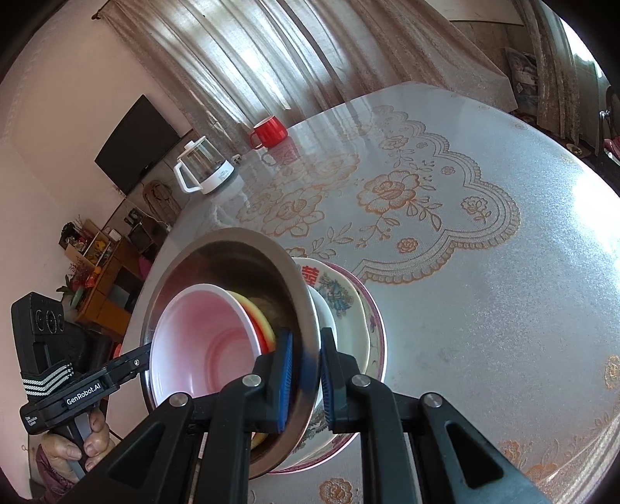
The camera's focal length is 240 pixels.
Camera distance of the steel bowl seen at (233,252)? No need to be exact.
Approx. 167 mm
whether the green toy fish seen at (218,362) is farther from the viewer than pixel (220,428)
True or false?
No green toy fish in view, so I can't say.
